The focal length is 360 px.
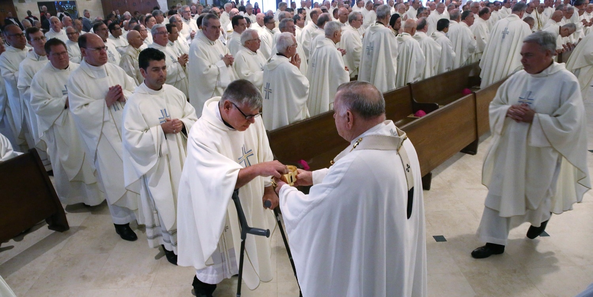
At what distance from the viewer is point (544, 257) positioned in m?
3.28

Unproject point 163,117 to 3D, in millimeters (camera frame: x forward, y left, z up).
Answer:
(3088, 1130, 261)

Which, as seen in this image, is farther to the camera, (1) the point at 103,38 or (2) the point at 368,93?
(1) the point at 103,38

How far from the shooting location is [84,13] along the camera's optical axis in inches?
539

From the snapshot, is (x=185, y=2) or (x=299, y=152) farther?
(x=185, y=2)

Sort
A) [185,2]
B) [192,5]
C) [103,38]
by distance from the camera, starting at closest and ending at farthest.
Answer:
[103,38] < [192,5] < [185,2]

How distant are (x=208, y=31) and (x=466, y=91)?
4677 mm

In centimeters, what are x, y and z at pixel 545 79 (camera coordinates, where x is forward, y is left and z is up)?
(284, -194, 54)

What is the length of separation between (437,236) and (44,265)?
380cm

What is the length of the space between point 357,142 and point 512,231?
2.85m

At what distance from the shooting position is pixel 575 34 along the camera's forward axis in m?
9.67

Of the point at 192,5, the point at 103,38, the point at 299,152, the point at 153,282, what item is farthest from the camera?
the point at 192,5

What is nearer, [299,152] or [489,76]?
[299,152]

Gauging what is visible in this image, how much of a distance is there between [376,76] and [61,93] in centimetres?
470

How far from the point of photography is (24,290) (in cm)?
314

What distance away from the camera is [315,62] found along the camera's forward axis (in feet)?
17.8

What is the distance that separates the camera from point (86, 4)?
16.8m

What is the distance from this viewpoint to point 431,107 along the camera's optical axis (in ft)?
18.1

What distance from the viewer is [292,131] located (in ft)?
13.0

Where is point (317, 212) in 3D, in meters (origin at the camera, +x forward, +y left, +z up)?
(1.75, -0.10, -0.31)

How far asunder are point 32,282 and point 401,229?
10.8ft

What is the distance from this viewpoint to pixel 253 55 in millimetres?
5469

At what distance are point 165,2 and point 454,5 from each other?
14.9 meters
